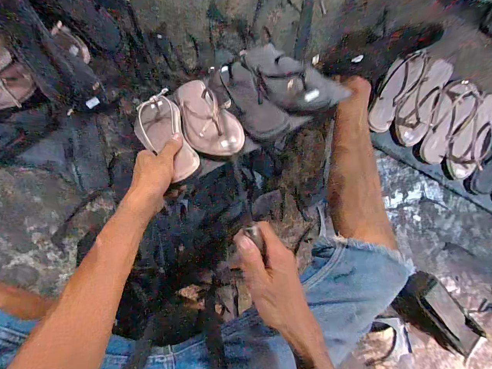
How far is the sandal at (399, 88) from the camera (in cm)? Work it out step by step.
Edges: (419, 52), (371, 131)
Actual size ≈ 22.5 cm
Apparent size = sqrt((419 - 371)^2 + (131 - 52)^2) = 92 px
Focal length ≈ 250 px
Depth = focal length * actual size / apparent size = 250 * 22.5 / 92 = 61.1 cm
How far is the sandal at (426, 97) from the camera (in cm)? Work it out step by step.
Edges: (439, 59), (401, 145)
Actual size ≈ 23.2 cm
Apparent size = sqrt((439 - 401)^2 + (145 - 59)^2) = 94 px
Depth = focal length * actual size / apparent size = 250 * 23.2 / 94 = 61.7 cm
